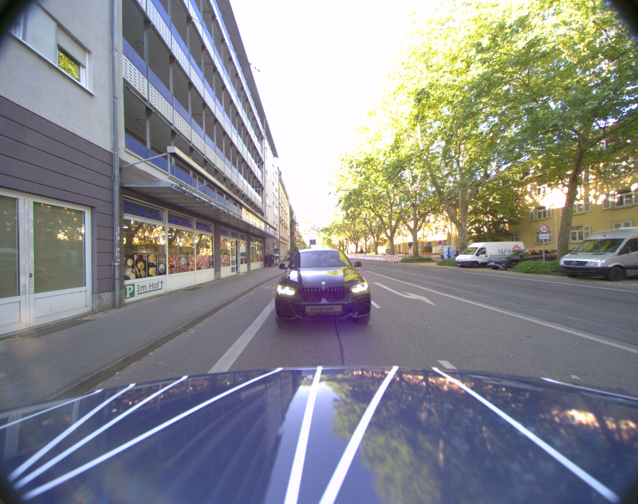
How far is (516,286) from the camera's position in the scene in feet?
32.4

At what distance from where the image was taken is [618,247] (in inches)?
428

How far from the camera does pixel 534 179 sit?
2736 centimetres

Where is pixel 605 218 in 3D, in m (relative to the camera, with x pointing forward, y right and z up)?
(21.25, 27.01, 3.37)

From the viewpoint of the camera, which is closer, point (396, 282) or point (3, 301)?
point (3, 301)

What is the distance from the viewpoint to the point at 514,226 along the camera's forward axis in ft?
101

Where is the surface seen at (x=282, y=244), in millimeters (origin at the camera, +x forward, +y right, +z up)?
(39384, -6701, 1765)

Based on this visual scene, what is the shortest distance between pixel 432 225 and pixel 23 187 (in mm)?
56062

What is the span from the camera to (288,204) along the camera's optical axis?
53.2 meters

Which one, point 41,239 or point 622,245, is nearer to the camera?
point 41,239

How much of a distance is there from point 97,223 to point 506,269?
23054mm

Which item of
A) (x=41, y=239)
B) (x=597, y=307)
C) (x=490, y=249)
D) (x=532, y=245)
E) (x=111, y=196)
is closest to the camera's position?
(x=41, y=239)

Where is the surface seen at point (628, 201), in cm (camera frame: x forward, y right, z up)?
(1989, 2732, 468)

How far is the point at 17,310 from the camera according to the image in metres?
3.88

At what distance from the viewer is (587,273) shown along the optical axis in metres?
11.2

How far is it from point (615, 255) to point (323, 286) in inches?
616

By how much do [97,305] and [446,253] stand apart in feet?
106

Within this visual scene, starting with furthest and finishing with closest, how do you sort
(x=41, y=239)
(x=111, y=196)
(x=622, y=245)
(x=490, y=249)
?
(x=490, y=249), (x=622, y=245), (x=111, y=196), (x=41, y=239)

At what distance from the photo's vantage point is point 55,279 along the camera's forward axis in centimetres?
454

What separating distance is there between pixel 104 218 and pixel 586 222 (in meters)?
36.6

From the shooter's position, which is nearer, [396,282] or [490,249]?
[396,282]

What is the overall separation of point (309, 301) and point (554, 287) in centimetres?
1117

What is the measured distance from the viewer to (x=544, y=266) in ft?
46.5
